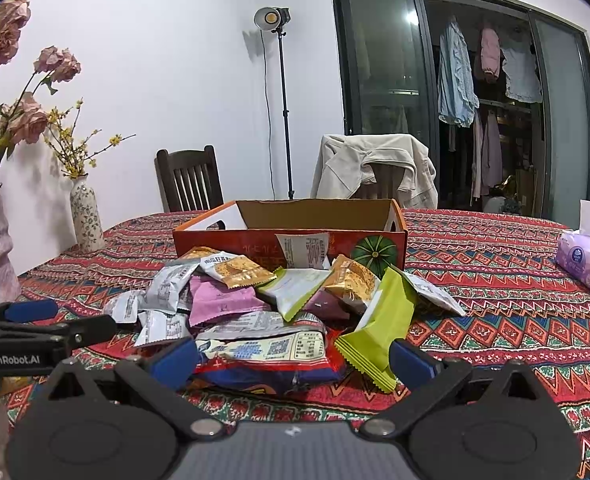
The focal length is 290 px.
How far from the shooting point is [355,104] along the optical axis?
1.94m

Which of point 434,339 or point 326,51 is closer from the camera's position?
point 434,339

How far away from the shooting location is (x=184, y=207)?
114.1cm

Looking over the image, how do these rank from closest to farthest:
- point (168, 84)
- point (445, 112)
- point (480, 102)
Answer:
point (168, 84) → point (445, 112) → point (480, 102)

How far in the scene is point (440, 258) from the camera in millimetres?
434

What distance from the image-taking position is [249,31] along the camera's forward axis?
1.68m

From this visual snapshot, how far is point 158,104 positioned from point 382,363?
3.887ft

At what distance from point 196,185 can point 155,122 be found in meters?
0.35

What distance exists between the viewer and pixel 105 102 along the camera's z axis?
2.420 ft

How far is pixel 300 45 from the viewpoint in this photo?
176.1cm

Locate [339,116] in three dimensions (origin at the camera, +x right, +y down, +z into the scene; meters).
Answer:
(0.311, -0.872, 1.937)

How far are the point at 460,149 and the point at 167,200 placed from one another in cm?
302.2

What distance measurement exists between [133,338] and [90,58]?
3.011 ft

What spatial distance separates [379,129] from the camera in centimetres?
202.9

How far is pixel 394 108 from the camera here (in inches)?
77.00

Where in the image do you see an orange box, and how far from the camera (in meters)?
(370, 242), 0.347 meters

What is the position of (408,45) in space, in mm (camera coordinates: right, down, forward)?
(835, -1488, 1744)

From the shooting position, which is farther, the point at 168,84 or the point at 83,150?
the point at 168,84
